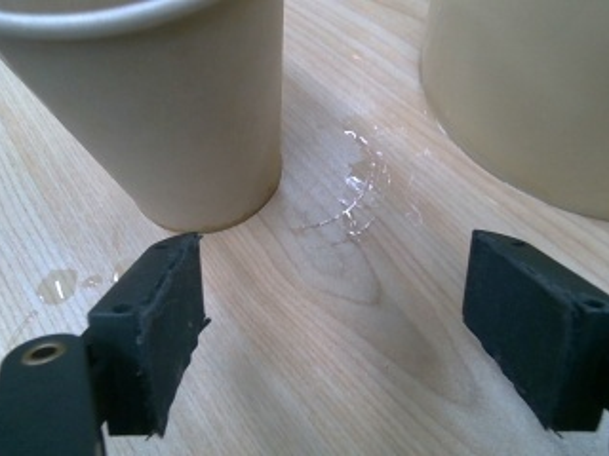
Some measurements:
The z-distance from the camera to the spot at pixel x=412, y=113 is 16.0 cm.
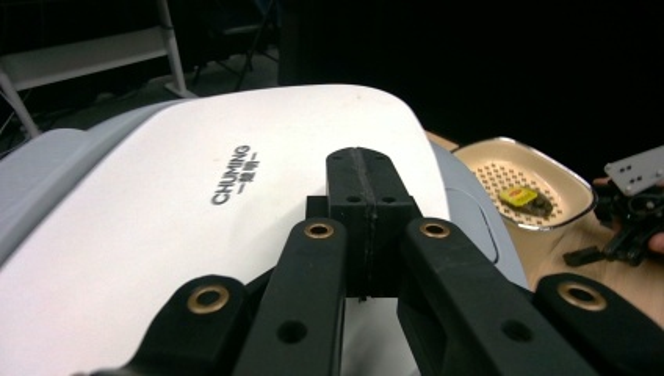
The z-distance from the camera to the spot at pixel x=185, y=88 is 202.7 cm.
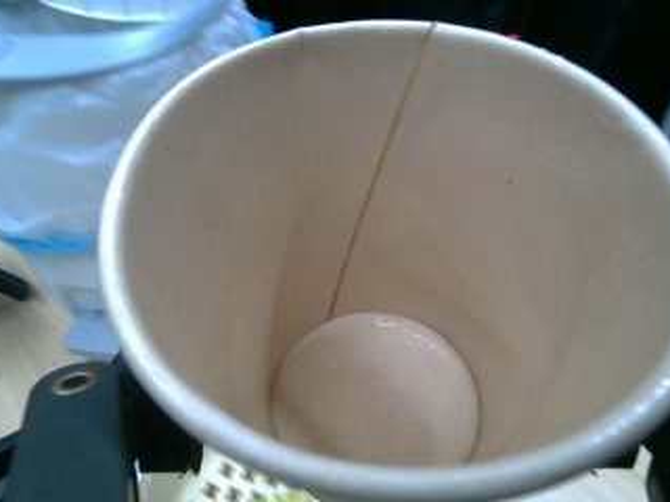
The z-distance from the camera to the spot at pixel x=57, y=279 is 34.1 cm.
